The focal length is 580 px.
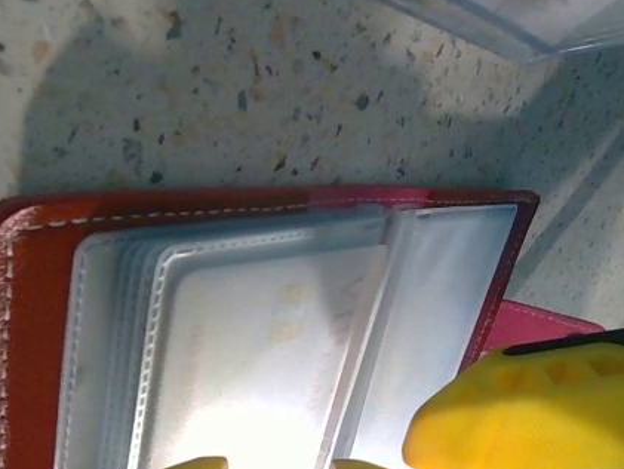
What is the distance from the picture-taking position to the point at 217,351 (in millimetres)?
92

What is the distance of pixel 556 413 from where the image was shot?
0.446ft

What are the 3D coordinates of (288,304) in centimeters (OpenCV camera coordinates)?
(-0.4, 1.3, 10.2)

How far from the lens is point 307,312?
107 millimetres

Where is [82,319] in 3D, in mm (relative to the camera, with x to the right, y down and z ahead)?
(-31, 12, 76)

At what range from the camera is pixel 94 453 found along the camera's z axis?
84mm

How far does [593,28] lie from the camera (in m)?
0.140

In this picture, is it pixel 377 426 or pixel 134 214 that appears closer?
pixel 134 214

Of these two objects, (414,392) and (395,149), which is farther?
(414,392)

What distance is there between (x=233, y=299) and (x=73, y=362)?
0.084 ft

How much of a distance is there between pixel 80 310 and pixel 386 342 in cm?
8.1

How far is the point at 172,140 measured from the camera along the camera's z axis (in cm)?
8.6

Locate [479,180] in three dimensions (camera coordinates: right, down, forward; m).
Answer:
(0.046, -0.015, 0.166)

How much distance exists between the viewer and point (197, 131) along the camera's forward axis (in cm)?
8.9

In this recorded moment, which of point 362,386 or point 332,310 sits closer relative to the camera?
point 332,310

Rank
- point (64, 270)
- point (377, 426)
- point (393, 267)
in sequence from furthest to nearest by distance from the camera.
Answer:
point (377, 426)
point (393, 267)
point (64, 270)

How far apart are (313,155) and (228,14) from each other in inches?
1.28

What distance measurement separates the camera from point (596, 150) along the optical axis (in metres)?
0.228

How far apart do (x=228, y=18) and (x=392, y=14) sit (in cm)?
3.9

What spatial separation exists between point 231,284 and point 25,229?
0.032 metres

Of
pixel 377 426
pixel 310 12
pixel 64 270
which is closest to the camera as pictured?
pixel 64 270

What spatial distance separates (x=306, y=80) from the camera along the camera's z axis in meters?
0.102

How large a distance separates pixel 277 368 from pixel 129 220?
0.043 meters
